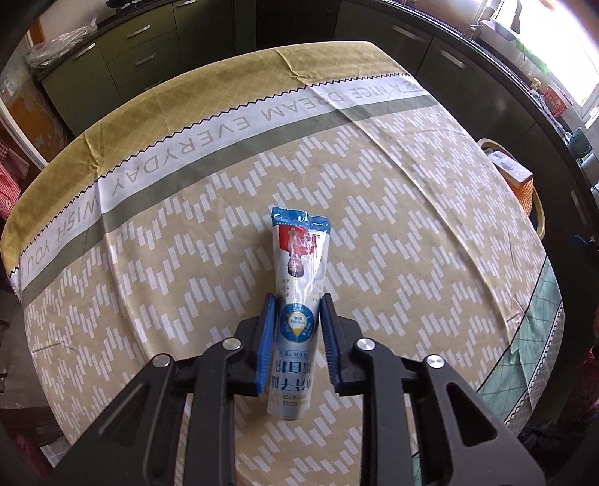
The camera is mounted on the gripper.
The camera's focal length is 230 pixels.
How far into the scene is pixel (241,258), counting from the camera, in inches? 5.6in
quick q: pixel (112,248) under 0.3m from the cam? yes
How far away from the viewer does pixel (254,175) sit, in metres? 0.164m
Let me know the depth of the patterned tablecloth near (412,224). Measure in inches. 6.3in
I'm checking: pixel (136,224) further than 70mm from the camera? yes
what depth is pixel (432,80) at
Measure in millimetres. 510mm
